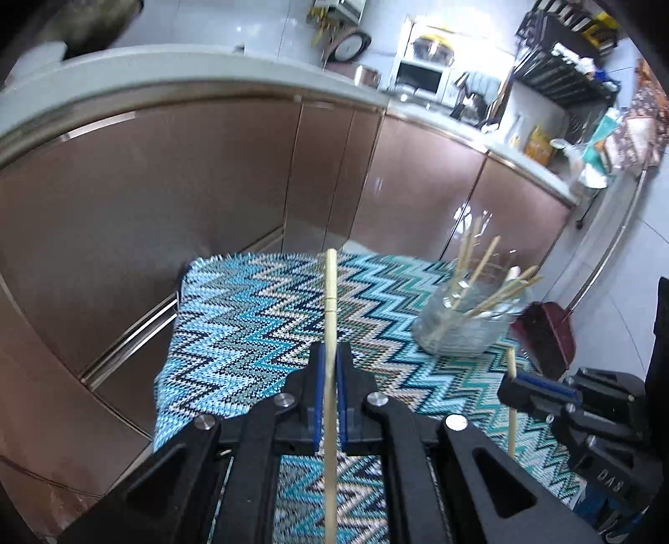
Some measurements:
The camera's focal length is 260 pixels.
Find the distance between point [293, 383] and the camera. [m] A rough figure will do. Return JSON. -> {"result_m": 0.09}
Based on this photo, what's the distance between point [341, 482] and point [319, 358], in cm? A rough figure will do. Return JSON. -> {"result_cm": 20}
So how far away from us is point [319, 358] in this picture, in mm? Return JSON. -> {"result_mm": 111}
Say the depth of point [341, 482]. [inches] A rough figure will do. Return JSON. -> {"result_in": 8}
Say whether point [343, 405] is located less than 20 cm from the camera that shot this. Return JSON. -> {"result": true}
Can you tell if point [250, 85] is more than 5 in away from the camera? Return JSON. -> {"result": true}
